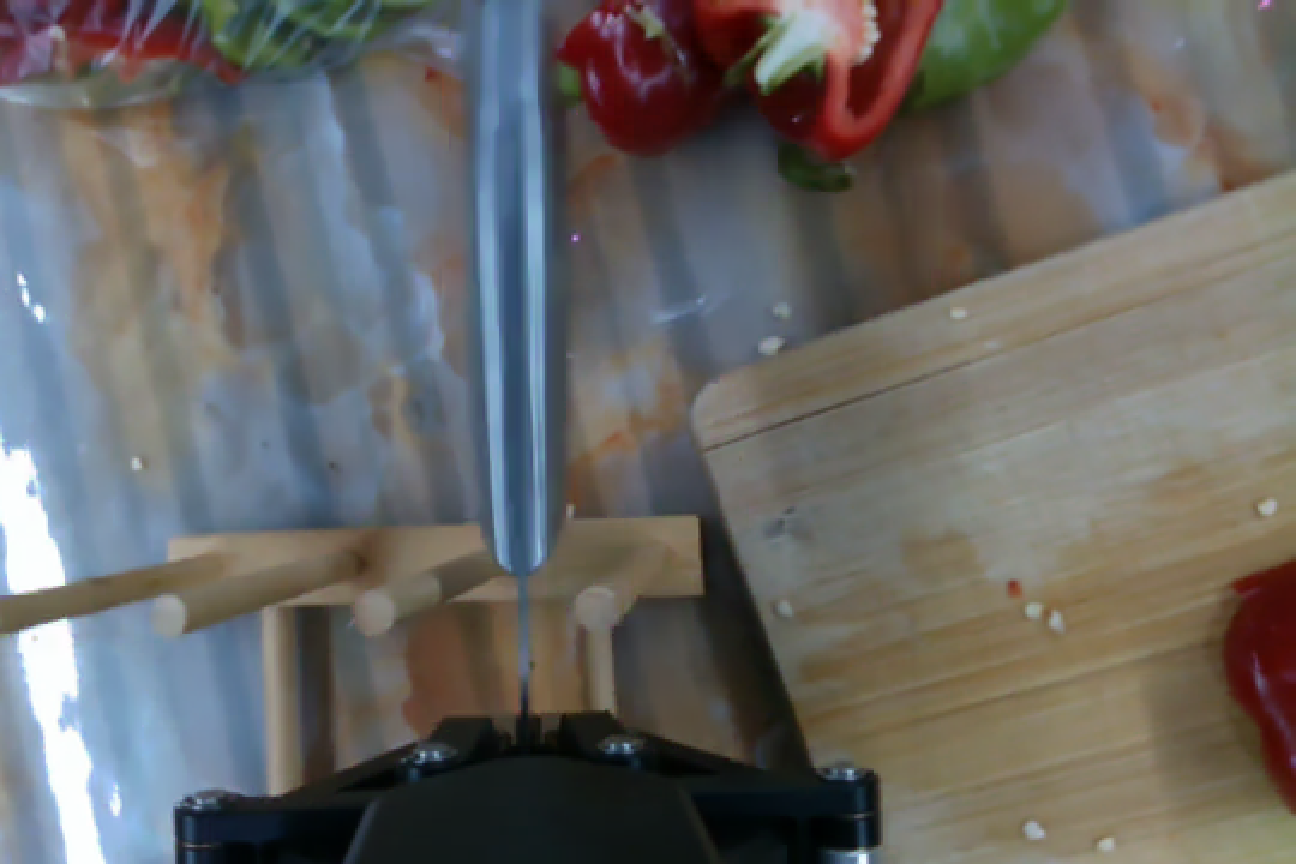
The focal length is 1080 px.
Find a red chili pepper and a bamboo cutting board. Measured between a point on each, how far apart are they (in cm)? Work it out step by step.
Red chili pepper: pixel (654, 87), depth ≈ 26.6 cm
Bamboo cutting board: pixel (1033, 435), depth ≈ 26.8 cm
Offset across the image ≈ 12.6 cm
Depth offset = 26.8 - 26.6 = 0.2 cm
Distance = sqrt(offset across the image^2 + depth offset^2) = sqrt(12.6^2 + 0.2^2) = 12.6 cm
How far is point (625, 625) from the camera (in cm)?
30.8
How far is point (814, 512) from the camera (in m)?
0.28
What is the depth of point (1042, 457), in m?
0.27
